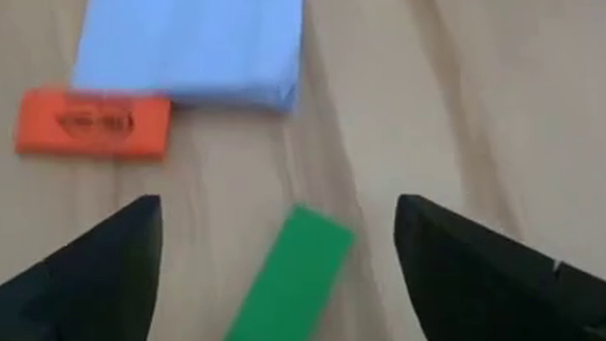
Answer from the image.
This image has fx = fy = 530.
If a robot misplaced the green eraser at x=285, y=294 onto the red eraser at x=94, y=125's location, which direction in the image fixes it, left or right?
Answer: Right
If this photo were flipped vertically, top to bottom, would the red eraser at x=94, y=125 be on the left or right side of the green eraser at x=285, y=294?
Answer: Left
